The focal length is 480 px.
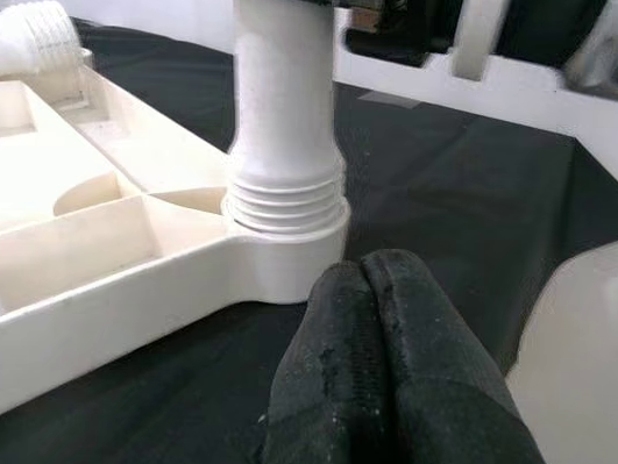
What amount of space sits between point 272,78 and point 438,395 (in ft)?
0.481

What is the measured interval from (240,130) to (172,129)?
0.406ft

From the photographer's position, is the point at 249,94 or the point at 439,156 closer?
the point at 249,94

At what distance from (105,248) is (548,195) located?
28.3cm

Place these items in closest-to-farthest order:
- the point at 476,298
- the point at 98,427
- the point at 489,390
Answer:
the point at 489,390 < the point at 98,427 < the point at 476,298

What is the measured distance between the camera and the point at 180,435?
0.553ft

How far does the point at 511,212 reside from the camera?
0.307 meters

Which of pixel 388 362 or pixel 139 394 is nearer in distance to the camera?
pixel 388 362

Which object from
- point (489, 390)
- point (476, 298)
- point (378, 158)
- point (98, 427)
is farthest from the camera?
point (378, 158)

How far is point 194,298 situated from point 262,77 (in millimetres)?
94

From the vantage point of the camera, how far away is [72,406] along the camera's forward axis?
0.175 m

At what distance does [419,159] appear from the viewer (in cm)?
36.2

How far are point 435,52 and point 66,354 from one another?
165mm

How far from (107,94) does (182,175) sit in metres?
0.124

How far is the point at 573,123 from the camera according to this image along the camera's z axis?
39.1 cm

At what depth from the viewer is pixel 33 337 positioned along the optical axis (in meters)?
0.162

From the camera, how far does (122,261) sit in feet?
0.737

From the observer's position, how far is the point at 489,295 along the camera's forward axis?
9.43 inches

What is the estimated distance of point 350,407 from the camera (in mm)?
60

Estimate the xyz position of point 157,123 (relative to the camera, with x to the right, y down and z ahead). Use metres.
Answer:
(-0.101, -0.073, 0.324)

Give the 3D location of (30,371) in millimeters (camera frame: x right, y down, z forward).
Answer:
(-94, 47, 168)

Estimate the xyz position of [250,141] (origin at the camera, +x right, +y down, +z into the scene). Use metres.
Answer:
(-0.023, -0.037, 0.195)

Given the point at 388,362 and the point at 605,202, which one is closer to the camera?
the point at 388,362
